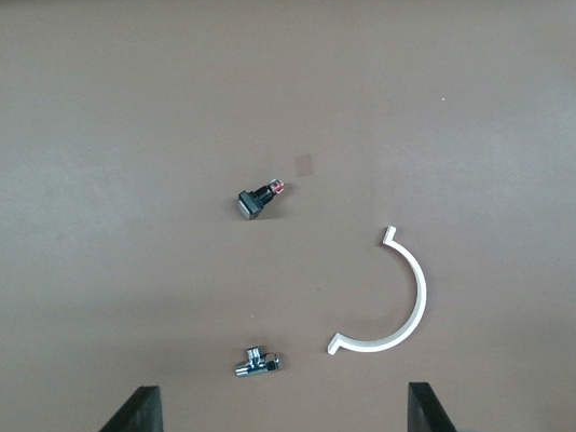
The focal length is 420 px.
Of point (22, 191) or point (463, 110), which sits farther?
point (22, 191)

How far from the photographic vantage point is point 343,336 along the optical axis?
1.908 ft

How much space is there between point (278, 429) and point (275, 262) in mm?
240

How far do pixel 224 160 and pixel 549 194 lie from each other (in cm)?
46.3

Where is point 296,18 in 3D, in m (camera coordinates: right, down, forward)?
(0.012, -0.278, 0.603)

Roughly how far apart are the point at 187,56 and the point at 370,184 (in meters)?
0.317

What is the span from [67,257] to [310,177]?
36.8cm

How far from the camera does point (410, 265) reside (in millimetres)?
581

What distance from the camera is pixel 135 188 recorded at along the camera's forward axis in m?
0.612

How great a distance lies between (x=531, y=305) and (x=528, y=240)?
0.092 metres

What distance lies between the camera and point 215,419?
0.594 metres

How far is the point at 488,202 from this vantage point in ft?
1.891

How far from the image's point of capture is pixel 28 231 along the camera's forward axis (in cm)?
62.2

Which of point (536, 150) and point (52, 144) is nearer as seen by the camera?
point (536, 150)

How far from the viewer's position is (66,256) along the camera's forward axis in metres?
0.617

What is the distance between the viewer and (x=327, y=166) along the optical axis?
59.4cm

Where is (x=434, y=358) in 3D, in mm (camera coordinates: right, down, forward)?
(208, 202, 574)

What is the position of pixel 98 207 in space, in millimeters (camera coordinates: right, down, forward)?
(-271, -11, 616)

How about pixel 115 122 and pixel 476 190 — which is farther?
pixel 115 122

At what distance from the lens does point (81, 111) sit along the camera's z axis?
0.621 m

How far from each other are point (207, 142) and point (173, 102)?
75 mm
